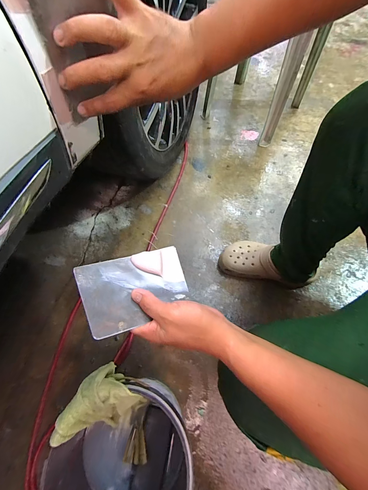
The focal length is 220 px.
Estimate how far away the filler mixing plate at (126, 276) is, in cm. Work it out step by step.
Edges: (82, 304), (184, 274)
Actual size ≈ 14.2 cm
Size in pixels = √((184 - 82)² + (304 - 274)²) = 106 px
Depth = focal length × actual size / size in pixels = 220 × 14.2 / 106 = 29.5 cm
